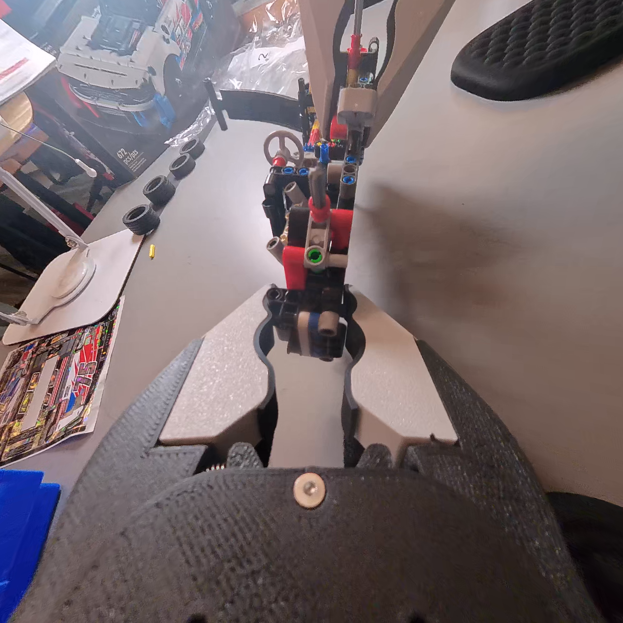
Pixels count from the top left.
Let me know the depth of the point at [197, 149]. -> 44.4 cm
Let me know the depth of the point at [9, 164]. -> 114.3 cm
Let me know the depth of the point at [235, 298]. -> 25.6 cm
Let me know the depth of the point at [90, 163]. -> 47.7 cm
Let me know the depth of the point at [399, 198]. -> 24.1 cm
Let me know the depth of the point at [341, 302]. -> 10.4 cm
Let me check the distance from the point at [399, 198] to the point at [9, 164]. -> 175.2 cm
